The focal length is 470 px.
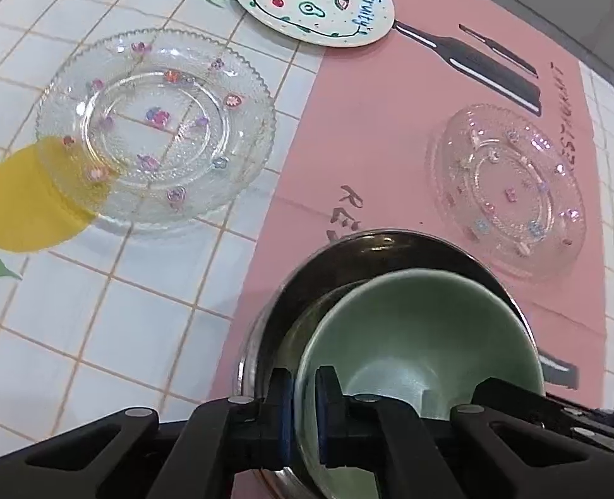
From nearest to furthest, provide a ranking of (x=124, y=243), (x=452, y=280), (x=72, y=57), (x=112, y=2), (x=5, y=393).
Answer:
(x=452, y=280) < (x=5, y=393) < (x=124, y=243) < (x=72, y=57) < (x=112, y=2)

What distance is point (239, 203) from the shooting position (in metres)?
0.27

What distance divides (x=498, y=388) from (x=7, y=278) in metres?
0.24

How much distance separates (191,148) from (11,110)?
123 mm

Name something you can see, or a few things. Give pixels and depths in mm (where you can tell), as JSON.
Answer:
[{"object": "steel bowl", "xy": [371, 248], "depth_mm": 181}, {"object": "glass plate", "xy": [156, 128]}, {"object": "green bowl", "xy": [418, 330], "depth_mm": 181}]

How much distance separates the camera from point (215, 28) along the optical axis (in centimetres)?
31.8

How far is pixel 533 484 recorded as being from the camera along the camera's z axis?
0.201ft

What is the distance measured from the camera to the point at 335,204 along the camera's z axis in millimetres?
291

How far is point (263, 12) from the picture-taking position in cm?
32.5

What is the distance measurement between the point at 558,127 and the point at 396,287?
34.4 cm

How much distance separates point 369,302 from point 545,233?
24.5 cm

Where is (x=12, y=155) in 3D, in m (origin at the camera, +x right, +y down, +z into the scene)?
(-0.175, -0.057, 0.239)

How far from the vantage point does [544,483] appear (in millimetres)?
61

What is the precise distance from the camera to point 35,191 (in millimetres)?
237

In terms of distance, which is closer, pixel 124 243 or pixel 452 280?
pixel 452 280

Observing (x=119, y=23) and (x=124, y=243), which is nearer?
(x=124, y=243)

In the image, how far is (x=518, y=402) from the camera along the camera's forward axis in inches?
6.38

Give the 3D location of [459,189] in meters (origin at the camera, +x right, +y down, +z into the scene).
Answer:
(0.109, -0.043, 0.327)
